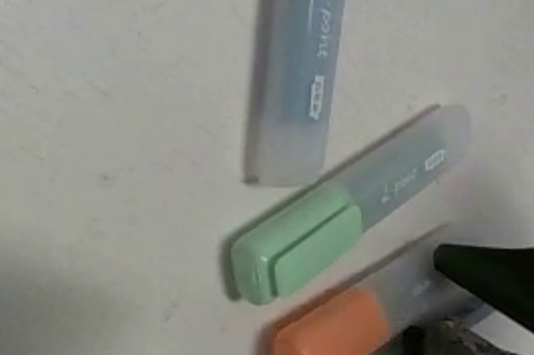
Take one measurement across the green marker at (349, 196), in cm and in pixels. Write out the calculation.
Actual size ≈ 2.2 cm
Endpoints: (334, 174), (370, 227)
Apparent size = √((370 - 334)² + (227 - 174)²) = 64 px
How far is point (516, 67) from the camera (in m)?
0.335
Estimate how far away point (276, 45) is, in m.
0.220
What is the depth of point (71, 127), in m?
0.189
